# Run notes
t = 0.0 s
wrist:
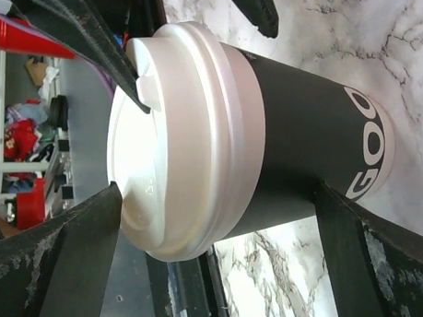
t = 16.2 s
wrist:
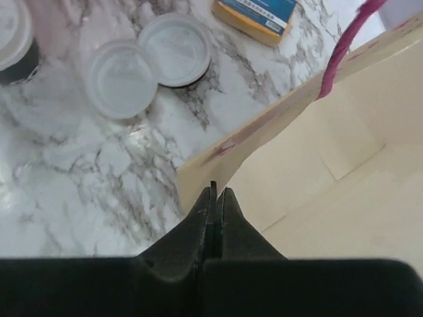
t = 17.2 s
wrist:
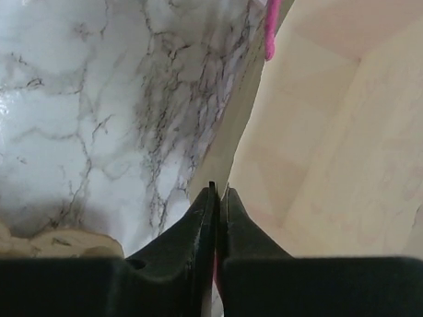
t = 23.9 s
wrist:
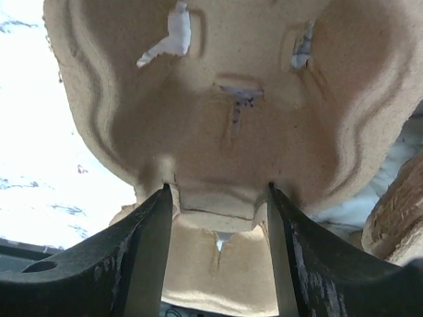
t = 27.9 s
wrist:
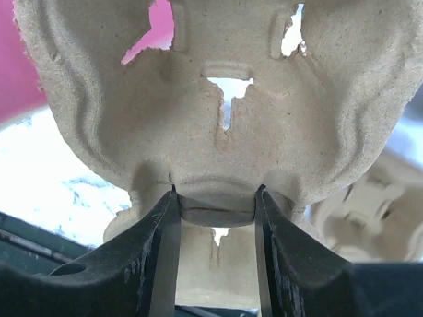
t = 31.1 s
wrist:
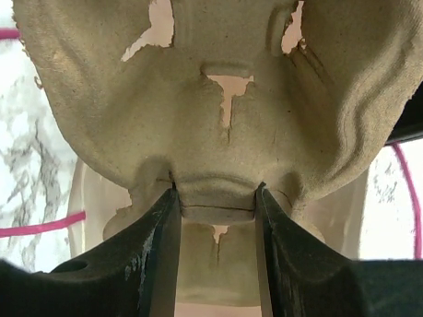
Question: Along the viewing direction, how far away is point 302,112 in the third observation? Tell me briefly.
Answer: Roughly 35.0 centimetres from the viewpoint.

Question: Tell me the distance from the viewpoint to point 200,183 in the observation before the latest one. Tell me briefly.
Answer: Its depth is about 13.5 centimetres.

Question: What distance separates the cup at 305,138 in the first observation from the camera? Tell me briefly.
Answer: Maybe 13.3 centimetres.

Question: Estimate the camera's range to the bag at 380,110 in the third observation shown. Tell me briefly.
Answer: The camera is 28.2 centimetres from the bag at 380,110 in the third observation shown.

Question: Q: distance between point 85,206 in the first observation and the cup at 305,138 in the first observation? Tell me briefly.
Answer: Looks like 8.1 centimetres.

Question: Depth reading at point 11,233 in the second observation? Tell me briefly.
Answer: I'd estimate 42.5 centimetres.

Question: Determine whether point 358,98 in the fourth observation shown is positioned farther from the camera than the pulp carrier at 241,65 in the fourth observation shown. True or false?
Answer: False.

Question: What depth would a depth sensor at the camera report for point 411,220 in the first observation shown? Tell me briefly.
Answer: Its depth is about 16.7 centimetres.

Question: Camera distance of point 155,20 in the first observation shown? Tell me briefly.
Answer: Close to 43.1 centimetres.

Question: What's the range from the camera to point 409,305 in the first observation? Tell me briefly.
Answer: I'd say 7.2 centimetres.

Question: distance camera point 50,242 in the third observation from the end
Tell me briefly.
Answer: Approximately 29.6 centimetres.

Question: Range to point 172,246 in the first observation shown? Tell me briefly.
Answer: 12.8 centimetres.

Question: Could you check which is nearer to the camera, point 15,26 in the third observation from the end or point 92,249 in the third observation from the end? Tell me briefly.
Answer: Point 92,249 in the third observation from the end, I think.

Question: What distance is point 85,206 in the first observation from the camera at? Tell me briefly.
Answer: Around 12.5 centimetres.

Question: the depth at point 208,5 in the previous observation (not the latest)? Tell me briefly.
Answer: Close to 11.9 centimetres.

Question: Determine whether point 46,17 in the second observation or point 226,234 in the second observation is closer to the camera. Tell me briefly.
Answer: I'd say point 226,234 in the second observation.

